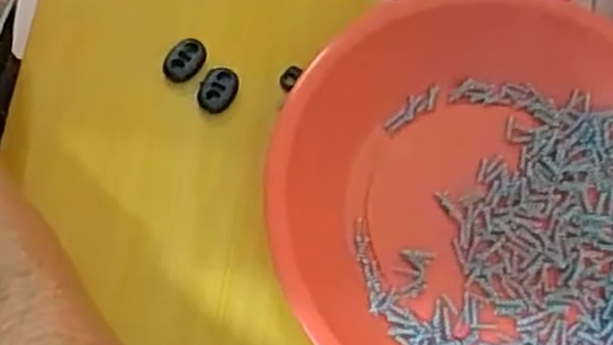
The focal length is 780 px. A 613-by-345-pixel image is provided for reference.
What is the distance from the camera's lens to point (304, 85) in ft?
1.085

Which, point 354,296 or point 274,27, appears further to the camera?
point 274,27

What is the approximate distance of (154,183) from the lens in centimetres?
33.0

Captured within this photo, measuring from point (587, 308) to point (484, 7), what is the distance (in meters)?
0.136

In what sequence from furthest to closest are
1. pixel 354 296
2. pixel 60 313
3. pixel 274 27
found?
pixel 274 27, pixel 354 296, pixel 60 313

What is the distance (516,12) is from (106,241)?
0.204 metres

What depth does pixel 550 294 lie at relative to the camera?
1.087 ft

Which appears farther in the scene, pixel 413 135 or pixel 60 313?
pixel 413 135

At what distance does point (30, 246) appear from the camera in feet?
0.842

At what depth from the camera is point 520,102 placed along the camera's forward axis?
360mm

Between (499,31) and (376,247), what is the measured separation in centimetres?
11.1

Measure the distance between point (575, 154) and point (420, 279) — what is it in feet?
0.300

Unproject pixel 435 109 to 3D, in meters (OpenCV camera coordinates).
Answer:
(0.058, -0.028, 0.355)

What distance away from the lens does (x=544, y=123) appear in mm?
357

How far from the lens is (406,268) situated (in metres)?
0.329

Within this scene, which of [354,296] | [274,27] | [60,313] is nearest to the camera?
[60,313]

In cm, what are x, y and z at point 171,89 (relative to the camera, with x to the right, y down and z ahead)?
(-6.0, -3.7, 34.3)

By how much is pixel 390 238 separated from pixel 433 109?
6.4 cm

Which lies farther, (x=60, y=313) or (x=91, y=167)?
(x=91, y=167)

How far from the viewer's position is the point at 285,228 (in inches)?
12.78

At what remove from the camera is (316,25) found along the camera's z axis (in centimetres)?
35.5

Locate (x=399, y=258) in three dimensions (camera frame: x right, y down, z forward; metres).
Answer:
(0.039, 0.036, 0.330)

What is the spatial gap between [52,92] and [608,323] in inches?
9.98
